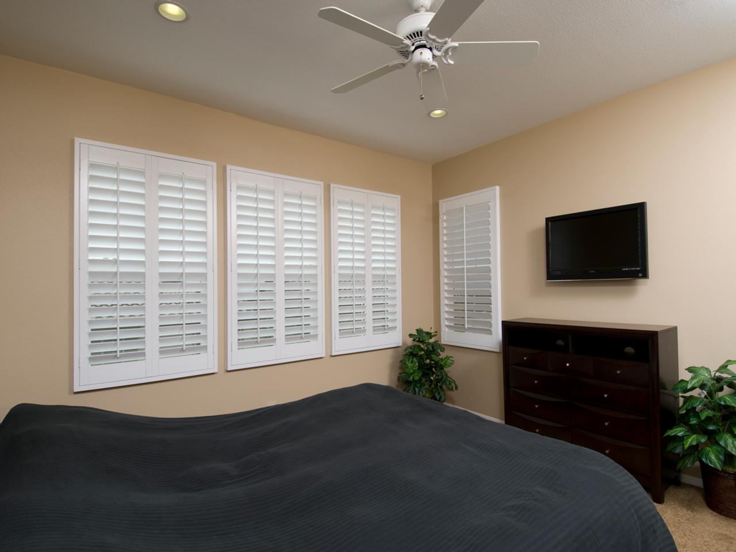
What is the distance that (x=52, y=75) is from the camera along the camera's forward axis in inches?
98.9

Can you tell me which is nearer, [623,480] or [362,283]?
[623,480]

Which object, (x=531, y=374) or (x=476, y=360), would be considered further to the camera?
(x=476, y=360)

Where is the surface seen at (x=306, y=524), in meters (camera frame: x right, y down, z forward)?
(-0.17, 0.69, 1.09)

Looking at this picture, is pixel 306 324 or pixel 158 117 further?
pixel 306 324

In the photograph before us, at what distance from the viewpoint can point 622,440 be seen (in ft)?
8.52

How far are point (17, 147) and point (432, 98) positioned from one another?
8.28 ft

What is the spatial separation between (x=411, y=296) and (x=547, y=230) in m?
1.58

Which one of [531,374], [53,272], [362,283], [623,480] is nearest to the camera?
[623,480]

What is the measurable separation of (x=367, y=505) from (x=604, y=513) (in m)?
0.71

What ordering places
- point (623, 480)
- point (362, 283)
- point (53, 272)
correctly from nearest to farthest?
1. point (623, 480)
2. point (53, 272)
3. point (362, 283)

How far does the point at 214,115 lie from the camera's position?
3137 mm

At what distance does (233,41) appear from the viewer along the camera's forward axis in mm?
2264

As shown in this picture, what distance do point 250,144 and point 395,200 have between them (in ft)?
5.29

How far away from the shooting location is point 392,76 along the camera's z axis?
2639 millimetres

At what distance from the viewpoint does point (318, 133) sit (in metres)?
3.65

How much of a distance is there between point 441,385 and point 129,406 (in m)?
2.66

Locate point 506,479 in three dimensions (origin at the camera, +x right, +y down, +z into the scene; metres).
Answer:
(0.46, 0.68, 1.30)

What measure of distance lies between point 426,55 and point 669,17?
4.71ft

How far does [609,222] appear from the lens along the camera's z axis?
2.99 m

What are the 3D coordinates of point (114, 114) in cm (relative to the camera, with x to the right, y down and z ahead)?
(-176, -112, 272)

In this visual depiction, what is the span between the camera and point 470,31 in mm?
2195

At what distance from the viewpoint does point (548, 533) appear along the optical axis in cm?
106
